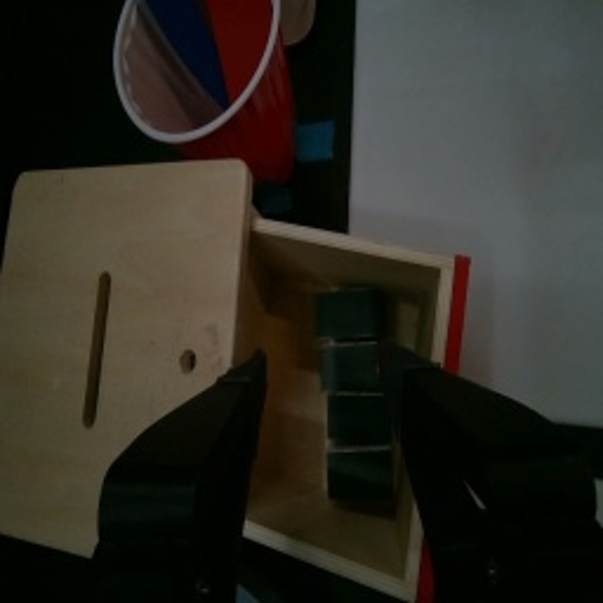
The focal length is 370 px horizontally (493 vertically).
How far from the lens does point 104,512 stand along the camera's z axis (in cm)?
7.0

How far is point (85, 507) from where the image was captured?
0.626ft

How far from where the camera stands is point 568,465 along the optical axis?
71 millimetres

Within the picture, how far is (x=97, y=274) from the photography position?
205mm

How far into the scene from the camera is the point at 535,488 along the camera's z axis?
0.231 ft

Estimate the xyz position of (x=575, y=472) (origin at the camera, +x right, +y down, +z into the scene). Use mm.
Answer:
(53, 24, 71)

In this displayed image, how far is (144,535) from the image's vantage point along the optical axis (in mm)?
69

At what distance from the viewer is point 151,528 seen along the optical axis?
0.069 meters

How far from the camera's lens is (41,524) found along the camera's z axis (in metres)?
0.196

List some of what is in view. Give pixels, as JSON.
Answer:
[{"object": "dark sushi roll", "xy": [356, 389]}]

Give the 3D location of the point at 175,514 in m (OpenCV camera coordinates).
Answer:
(-0.024, 0.030, 0.070)
